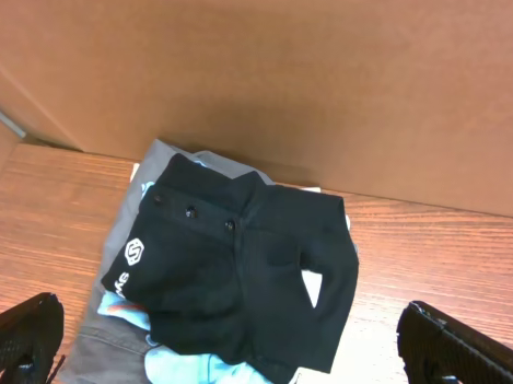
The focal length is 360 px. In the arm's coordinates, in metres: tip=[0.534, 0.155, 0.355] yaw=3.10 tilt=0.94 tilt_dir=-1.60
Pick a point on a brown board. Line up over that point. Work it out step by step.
Brown board: pixel (396, 94)
Going straight down, the gripper lands at: (233, 355)
Error right in the image ≈ 0.136 m
Error up in the image ≈ 0.195 m
Image right, in the arm's axes = (cos(yaw), sin(yaw)) = (cos(3.10), sin(3.10)) = (-0.999, 0.042)
Image up, in the arm's axes = (-sin(yaw), cos(yaw)) = (-0.042, -0.999)
Move = error right · image right + error up · image up = 0.136 · (-0.999, 0.042) + 0.195 · (-0.042, -0.999) = (-0.144, -0.189) m
New position = tip + move = (0.534, 0.155) + (-0.144, -0.189) = (0.390, -0.034) m
Length of the move = √((-0.144)² + (-0.189)²) = 0.238 m
Already lined up (within 0.02 m)? 0.238 ≥ 0.02, so no
